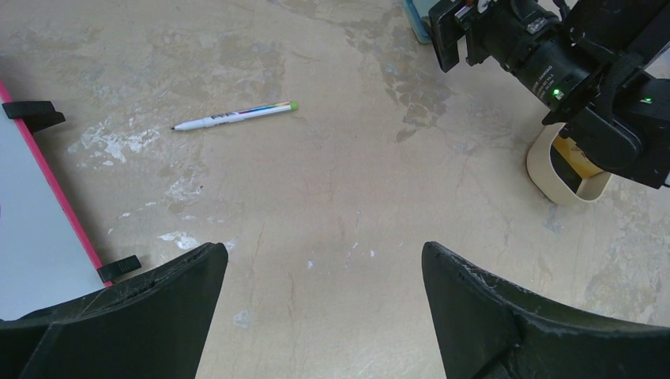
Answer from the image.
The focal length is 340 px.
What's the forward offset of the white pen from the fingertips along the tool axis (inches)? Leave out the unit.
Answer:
8.3
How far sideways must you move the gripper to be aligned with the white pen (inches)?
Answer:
left 4.8
